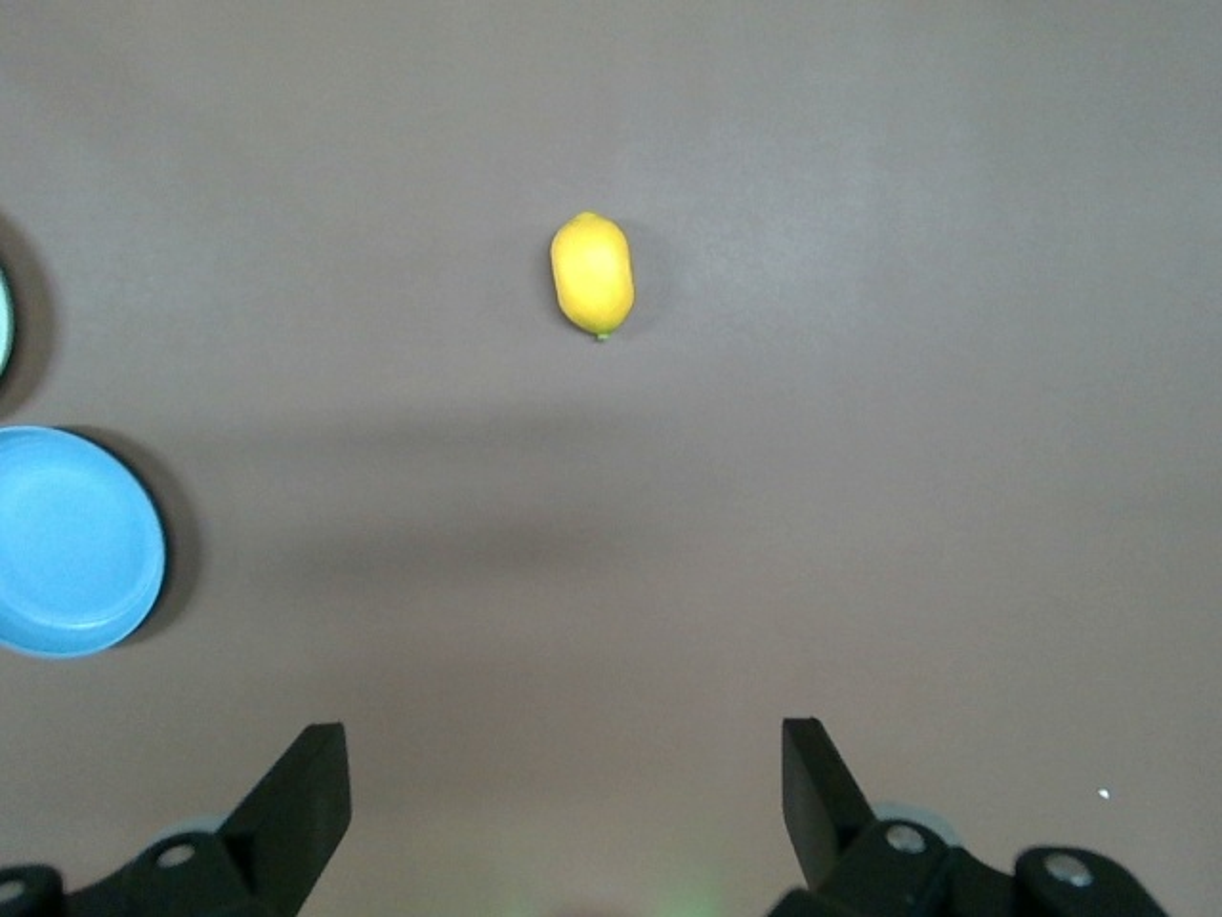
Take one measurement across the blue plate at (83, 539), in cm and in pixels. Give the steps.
Physical span: about 18.7 cm
Endpoints: (83, 438), (83, 654)
Apparent span = 654 - 438 = 216 px
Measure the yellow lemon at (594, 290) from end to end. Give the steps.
Physical span: about 9.4 cm
Endpoints: (585, 212), (600, 339)
Apparent span = sqrt((600 - 585)^2 + (339 - 212)^2) = 128 px
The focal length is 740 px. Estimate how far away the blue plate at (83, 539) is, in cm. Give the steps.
Distance = focal length * physical span / apparent span = 740 * 18.7 / 216 = 64.1 cm
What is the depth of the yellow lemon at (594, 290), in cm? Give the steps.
Distance = focal length * physical span / apparent span = 740 * 9.4 / 128 = 54.3 cm
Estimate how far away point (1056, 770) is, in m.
0.657
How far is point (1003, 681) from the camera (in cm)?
64.2
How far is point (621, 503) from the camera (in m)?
0.620
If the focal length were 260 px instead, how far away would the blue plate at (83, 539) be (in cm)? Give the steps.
Distance = focal length * physical span / apparent span = 260 * 18.7 / 216 = 22.5 cm
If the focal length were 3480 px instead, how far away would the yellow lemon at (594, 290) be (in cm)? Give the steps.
Distance = focal length * physical span / apparent span = 3480 * 9.4 / 128 = 255.6 cm
